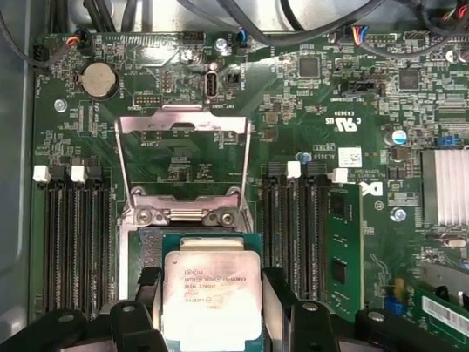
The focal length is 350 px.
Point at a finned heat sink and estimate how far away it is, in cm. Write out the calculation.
Pixel: (446, 186)
Edge pixels: (447, 149), (447, 226)
Apparent size = 226 - 149 = 77 px
True size ≈ 4.1 cm
Distance from the camera = focal length · true size / apparent size = 350 · 4.1 / 77 = 18.6 cm
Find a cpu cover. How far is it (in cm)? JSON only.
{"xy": [183, 120], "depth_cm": 19.9}
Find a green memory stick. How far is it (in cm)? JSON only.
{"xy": [342, 248], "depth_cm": 17.5}
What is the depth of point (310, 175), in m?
0.182
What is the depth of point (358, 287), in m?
0.162
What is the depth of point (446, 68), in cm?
20.0
